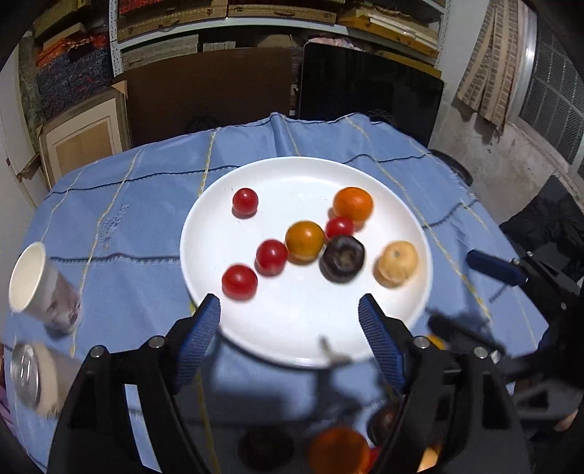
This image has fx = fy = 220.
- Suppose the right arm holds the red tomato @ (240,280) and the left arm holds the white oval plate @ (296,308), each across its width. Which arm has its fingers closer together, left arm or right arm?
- right arm
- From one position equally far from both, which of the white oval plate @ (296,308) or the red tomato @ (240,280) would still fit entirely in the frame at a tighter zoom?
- the red tomato
